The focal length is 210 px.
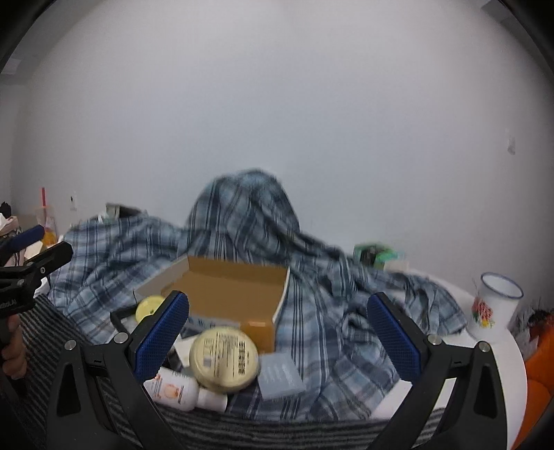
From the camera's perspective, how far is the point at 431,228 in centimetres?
58.6

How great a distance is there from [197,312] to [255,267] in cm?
15.7

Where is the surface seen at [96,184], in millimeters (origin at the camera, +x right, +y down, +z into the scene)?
(-781, -204, 662)

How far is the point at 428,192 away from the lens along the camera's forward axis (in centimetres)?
55.9

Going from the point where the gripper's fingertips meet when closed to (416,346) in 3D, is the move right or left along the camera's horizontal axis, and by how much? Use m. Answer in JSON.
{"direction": "right", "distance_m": 0.051}

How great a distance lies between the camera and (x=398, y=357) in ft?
0.220

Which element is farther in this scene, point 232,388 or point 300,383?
point 300,383

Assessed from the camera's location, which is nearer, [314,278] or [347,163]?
[314,278]

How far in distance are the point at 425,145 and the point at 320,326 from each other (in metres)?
0.633

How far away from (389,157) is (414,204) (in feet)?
0.563

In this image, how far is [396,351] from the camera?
6.9 cm

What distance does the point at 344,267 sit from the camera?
0.390 m

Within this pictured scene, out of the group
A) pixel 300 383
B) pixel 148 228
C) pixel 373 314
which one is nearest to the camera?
pixel 373 314

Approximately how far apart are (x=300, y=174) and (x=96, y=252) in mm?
595

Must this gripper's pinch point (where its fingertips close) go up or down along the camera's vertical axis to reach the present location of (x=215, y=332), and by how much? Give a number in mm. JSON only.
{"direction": "down", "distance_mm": 67}

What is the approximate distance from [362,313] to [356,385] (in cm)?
12.2

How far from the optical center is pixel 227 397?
17.3cm

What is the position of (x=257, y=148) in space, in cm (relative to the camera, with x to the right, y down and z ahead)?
(-5.4, -24.1, 58.4)

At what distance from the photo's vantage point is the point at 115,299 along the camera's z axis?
0.310 m

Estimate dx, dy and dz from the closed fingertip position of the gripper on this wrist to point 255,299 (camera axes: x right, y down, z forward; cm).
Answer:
(-3.9, 8.9, 24.9)

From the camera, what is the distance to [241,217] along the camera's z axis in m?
0.474

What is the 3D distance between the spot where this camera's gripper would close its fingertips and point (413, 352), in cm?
8.8

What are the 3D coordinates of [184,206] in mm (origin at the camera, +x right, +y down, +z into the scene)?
(-302, -81, 650)

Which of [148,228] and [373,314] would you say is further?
[148,228]

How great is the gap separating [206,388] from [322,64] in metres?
0.770

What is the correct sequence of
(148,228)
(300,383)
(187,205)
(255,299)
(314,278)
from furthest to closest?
(187,205) > (148,228) > (314,278) > (255,299) > (300,383)

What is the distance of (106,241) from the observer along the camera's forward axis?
423 millimetres
